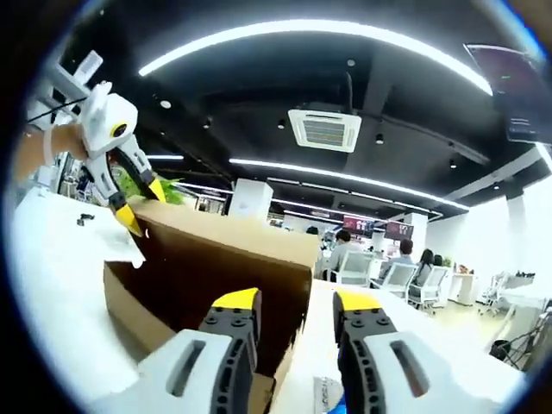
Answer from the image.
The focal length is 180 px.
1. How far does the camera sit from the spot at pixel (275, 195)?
approximately 5.72 m
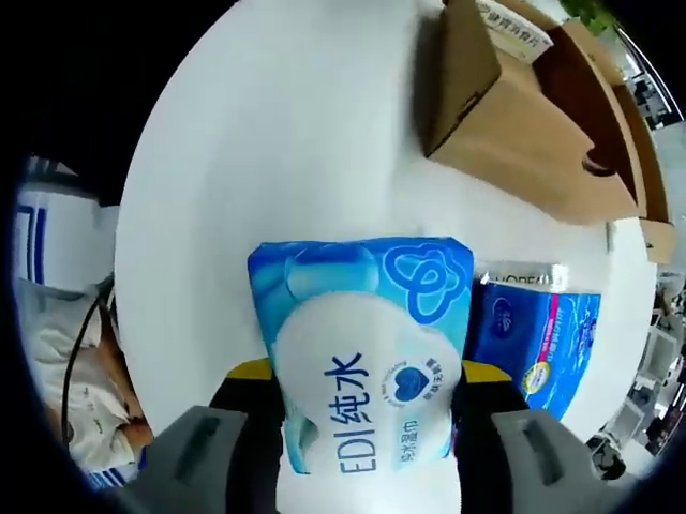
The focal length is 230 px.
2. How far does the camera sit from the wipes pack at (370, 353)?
approximately 0.07 m
